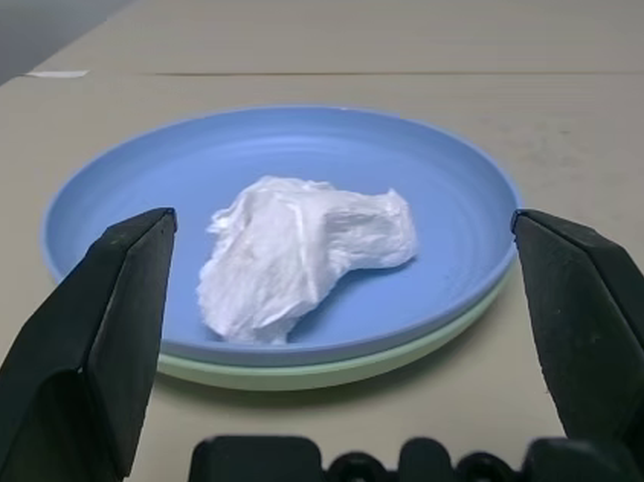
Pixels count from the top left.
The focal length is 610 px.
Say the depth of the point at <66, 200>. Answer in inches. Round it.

10 in.

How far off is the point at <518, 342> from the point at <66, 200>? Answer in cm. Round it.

19 cm.

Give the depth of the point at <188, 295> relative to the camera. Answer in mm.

235 mm.

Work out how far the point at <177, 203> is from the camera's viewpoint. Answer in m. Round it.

0.29 m.

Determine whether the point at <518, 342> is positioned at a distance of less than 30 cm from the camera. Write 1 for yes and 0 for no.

1

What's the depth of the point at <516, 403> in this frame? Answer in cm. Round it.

20 cm.

